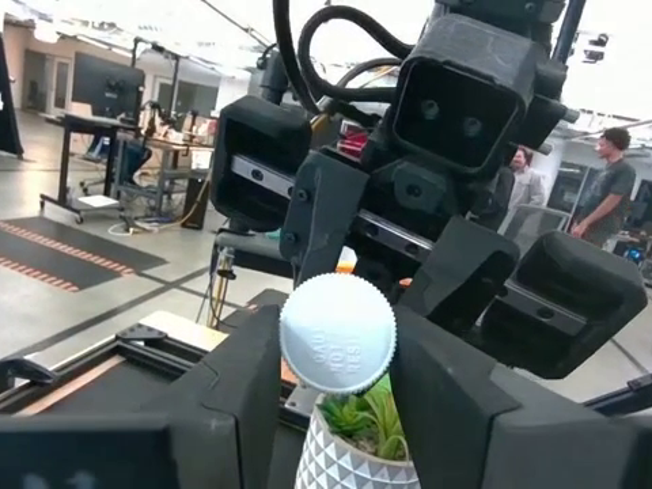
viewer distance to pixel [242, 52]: 4975 millimeters
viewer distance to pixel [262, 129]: 191 millimeters
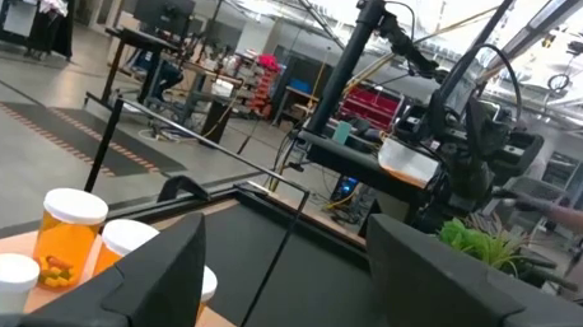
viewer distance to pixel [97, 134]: 2594 millimeters
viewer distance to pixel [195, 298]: 92 millimeters
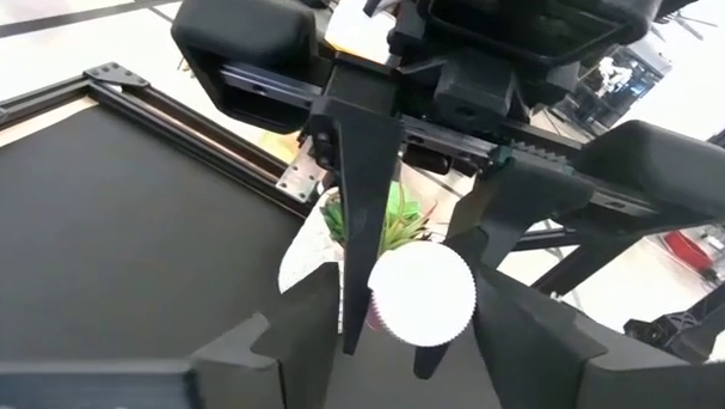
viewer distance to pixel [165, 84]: 611 millimeters
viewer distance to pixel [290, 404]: 63 millimeters
